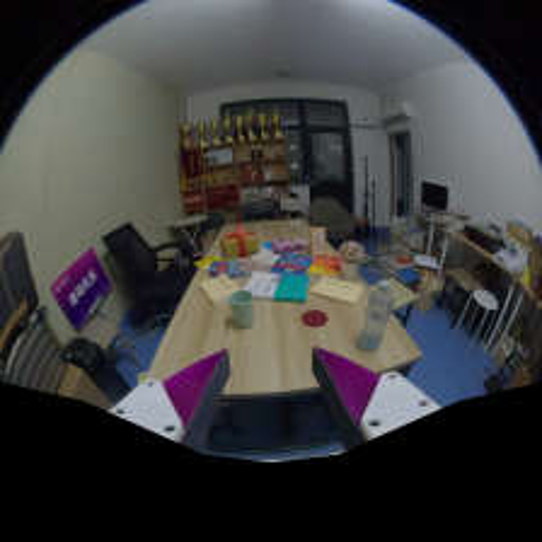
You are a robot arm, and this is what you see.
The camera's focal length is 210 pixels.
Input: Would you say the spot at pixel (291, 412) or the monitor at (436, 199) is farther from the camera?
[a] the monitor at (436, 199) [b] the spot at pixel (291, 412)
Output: a
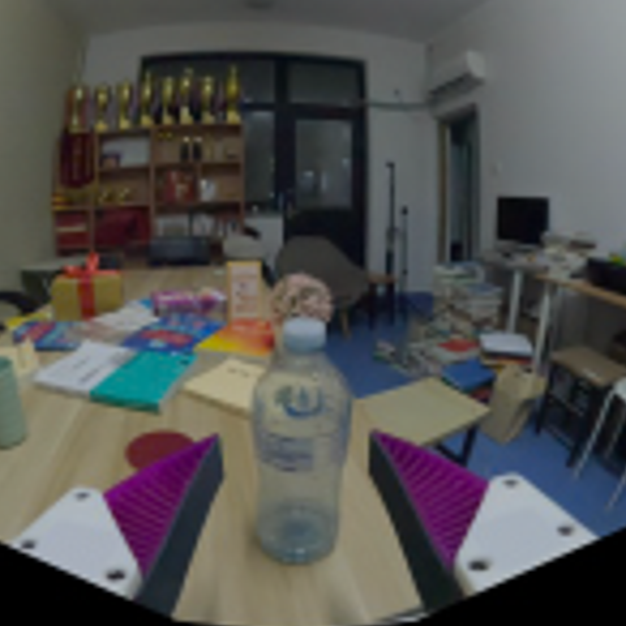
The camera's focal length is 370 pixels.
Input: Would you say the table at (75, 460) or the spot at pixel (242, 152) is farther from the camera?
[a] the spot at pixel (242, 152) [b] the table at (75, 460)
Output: a
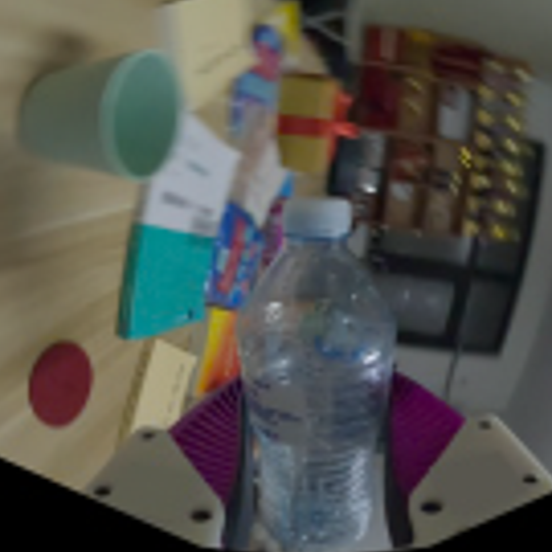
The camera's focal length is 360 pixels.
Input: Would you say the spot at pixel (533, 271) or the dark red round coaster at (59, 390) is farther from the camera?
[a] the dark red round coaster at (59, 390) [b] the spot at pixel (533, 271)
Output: b
